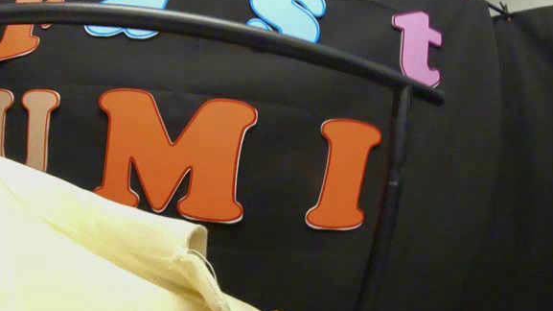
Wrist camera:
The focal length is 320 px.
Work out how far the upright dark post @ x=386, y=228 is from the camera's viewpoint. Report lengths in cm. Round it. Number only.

25

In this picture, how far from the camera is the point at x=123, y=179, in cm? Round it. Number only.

61

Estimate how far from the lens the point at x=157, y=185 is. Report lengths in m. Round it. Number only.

0.62

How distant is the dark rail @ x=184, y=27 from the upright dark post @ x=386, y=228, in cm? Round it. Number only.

24

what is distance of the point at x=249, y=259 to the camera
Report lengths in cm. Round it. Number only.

63

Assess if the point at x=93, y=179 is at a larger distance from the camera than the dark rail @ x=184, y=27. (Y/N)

Y

